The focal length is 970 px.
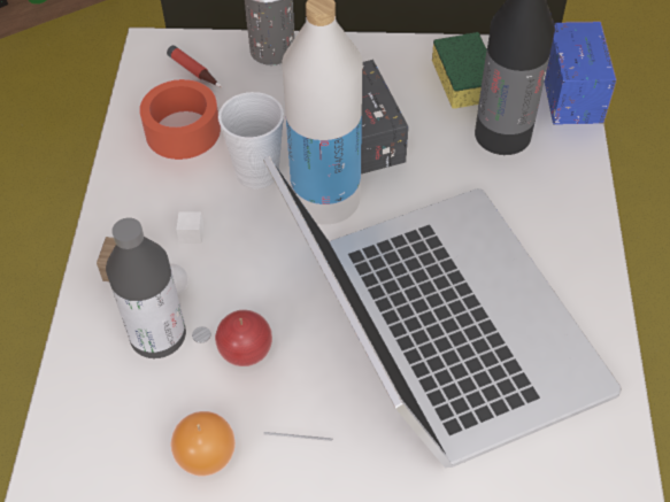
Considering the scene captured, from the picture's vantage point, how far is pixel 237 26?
174.4 cm

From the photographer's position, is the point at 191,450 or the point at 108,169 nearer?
the point at 191,450

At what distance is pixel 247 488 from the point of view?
1018 mm

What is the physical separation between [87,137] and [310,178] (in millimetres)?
1429

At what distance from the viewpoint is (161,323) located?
106.1 centimetres

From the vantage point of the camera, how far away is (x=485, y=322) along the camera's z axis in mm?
1122

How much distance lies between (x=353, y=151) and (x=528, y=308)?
273mm

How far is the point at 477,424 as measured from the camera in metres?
1.05

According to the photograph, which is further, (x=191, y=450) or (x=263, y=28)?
(x=263, y=28)

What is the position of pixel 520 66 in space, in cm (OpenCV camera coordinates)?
(22.1, -22.1, 116.6)

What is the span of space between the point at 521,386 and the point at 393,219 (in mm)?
269

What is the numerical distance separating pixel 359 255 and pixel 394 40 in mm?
404

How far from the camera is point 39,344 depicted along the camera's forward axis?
2.08m

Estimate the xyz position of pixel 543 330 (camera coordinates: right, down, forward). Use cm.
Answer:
(23.7, 9.0, 111.6)

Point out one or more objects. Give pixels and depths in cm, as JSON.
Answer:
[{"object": "cup", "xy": [252, 122], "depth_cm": 124.8}, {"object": "bottle", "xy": [324, 115], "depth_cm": 107.0}, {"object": "can", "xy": [269, 16], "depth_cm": 132.3}, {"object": "box", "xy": [579, 74], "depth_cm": 126.7}]

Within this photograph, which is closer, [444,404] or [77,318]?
[444,404]

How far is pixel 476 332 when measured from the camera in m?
1.11

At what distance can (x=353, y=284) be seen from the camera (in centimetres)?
115.7
